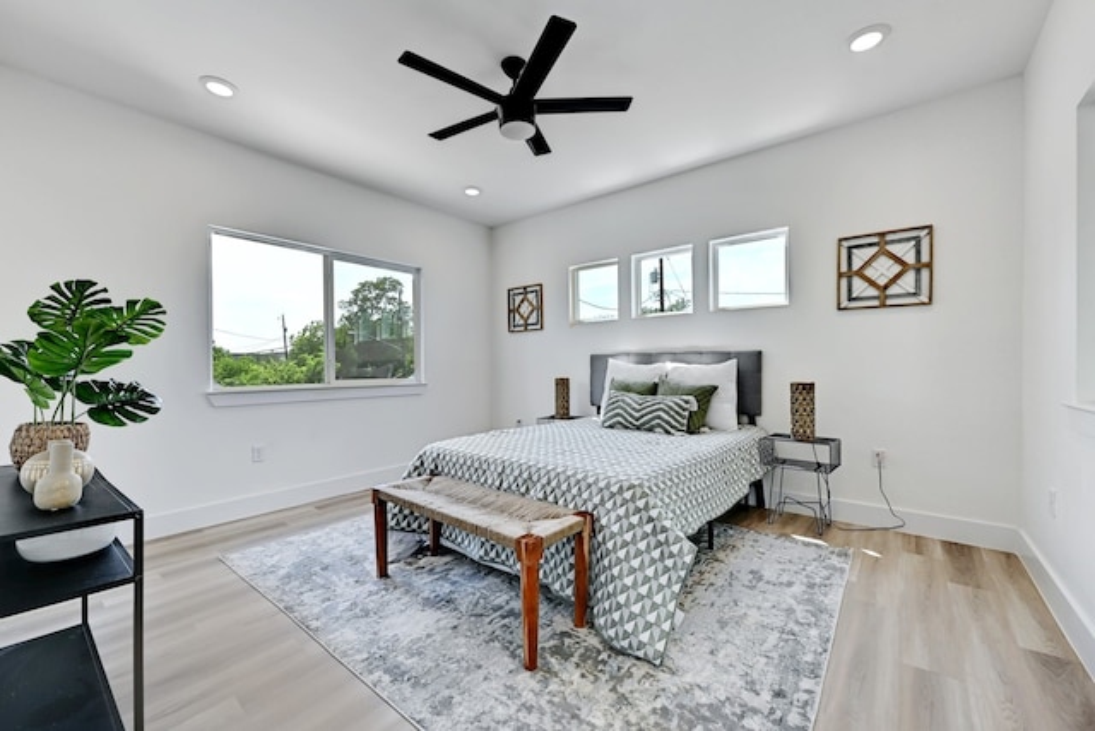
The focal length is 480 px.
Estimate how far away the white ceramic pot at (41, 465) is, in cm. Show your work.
Edge pixels: (18, 475), (95, 466)
Physical size ≈ 22.2 cm
Size in the image = sqrt((95 - 18)^2 + (475 - 466)^2) = 78 px
Distance from the camera = focal length * physical size / size in the image = 480 * 22.2 / 78 = 136.6 cm
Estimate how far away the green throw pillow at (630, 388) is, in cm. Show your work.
Edge pixels: (609, 386), (657, 388)
Physical size ≈ 36.8 cm
Size in the image = sqrt((657 - 609)^2 + (388 - 386)^2) = 48 px
Distance from the camera = focal length * physical size / size in the image = 480 * 36.8 / 48 = 368.0 cm
